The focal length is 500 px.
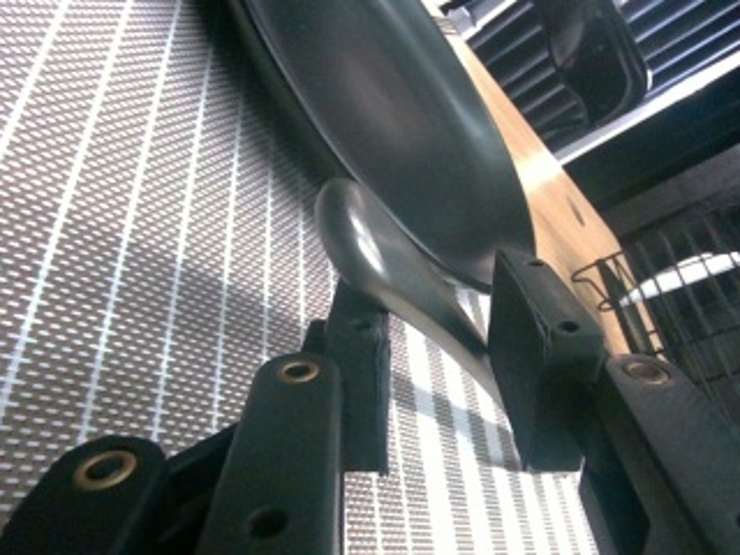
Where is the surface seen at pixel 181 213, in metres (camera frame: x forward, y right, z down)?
(0.127, -0.047, -0.016)

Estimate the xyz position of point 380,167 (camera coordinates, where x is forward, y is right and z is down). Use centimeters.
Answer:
(21.4, 0.5, -4.7)

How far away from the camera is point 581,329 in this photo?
74 mm

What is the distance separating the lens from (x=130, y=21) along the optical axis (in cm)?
14.3

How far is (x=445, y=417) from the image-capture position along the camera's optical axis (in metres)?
0.181

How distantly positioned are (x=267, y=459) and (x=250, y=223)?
99 mm

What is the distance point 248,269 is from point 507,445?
135 millimetres

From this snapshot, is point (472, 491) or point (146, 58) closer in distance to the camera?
point (146, 58)

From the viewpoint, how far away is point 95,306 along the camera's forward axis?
0.331 ft

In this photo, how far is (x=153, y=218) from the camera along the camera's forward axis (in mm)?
120

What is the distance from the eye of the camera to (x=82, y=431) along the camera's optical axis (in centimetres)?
8.9

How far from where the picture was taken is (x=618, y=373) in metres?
0.069

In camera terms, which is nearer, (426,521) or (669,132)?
(426,521)

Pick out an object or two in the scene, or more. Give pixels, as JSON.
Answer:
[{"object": "knife handle", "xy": [368, 248]}]

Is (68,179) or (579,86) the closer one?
(68,179)

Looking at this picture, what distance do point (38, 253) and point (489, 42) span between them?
2.271 metres

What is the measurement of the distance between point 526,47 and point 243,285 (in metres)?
2.261

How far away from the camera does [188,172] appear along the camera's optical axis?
0.135m
